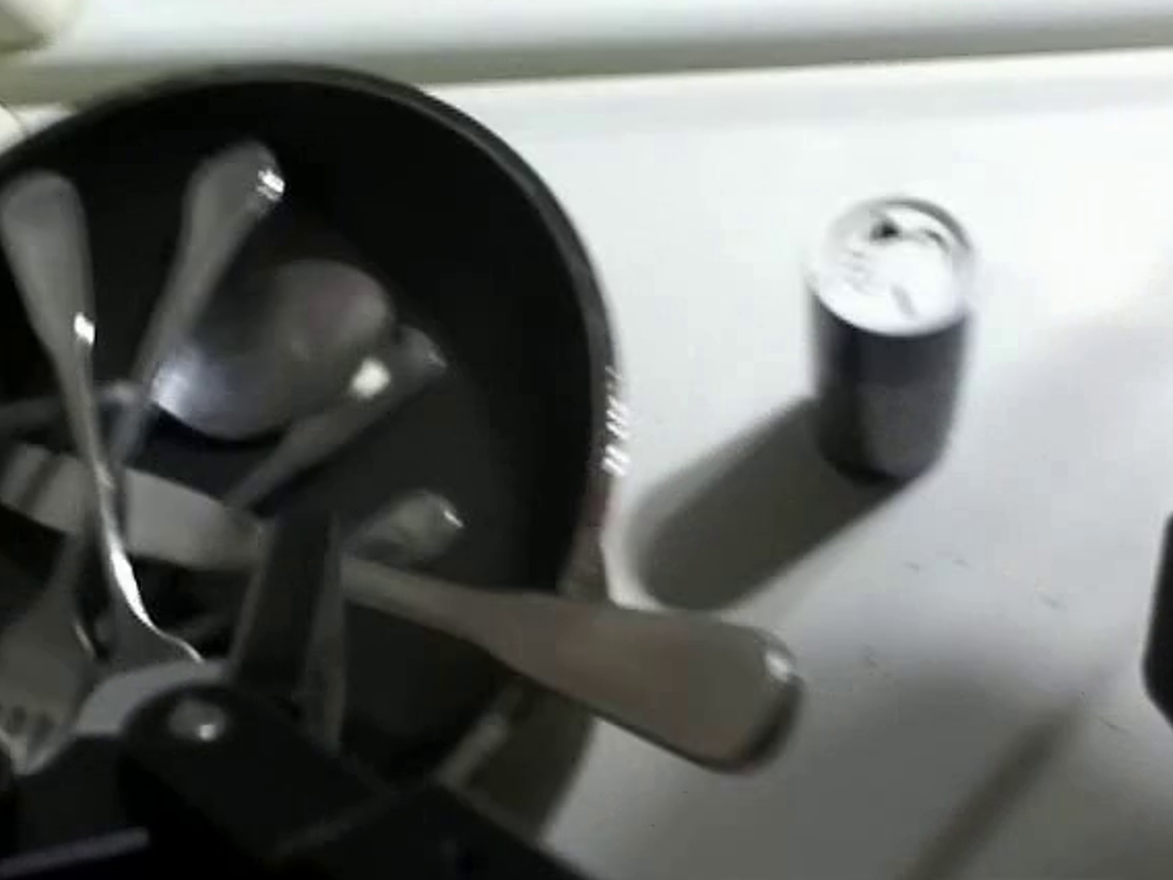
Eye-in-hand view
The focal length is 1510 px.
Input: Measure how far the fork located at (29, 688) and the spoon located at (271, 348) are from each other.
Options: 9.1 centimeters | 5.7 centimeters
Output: 9.1 centimeters
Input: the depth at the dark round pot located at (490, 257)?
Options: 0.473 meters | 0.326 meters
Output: 0.326 meters
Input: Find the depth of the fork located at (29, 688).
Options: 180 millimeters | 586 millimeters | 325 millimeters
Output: 325 millimeters
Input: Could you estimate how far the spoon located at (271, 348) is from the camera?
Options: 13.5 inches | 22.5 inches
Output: 13.5 inches
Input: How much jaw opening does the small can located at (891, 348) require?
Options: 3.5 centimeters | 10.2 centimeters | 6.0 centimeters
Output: 3.5 centimeters
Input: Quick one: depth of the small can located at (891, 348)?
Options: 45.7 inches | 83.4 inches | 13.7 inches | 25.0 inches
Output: 13.7 inches
